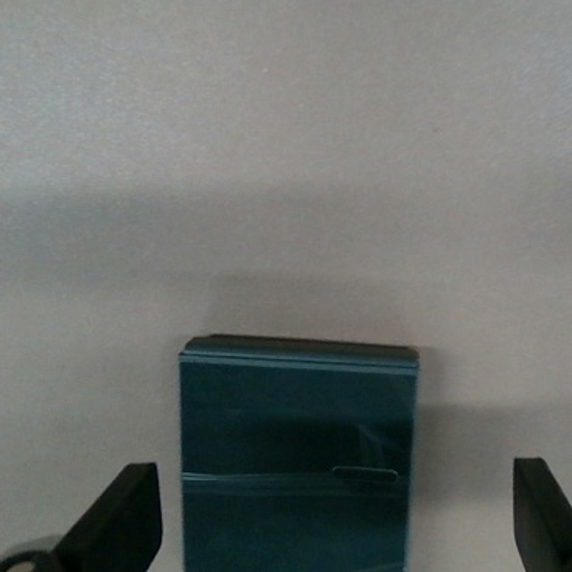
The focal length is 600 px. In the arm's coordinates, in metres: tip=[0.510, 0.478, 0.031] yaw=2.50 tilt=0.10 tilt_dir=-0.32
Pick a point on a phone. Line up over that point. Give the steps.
Phone: at (297, 474)
Going straight down, the gripper lands at: (343, 449)
Gap right in the image: about -0.014 m
Gap up in the image: about -0.008 m
Image right, in the arm's axes = (cos(yaw), sin(yaw)) = (cos(2.50), sin(2.50)) = (-0.801, 0.598)
Image up, in the arm's axes = (-sin(yaw), cos(yaw)) = (-0.598, -0.801)
Move = gap right * image right + gap up * image up = -0.014 * (-0.801, 0.598) + (-0.008) * (-0.598, -0.801) = (0.016, -0.002) m
Goal = tip + move = (0.510, 0.478) + (0.016, -0.002) = (0.526, 0.476) m
Length of the move = sqrt(0.016^2 + (-0.002)^2) = 0.016 m
Lined up already (within 0.02 m)? 0.016 < 0.02, so yes
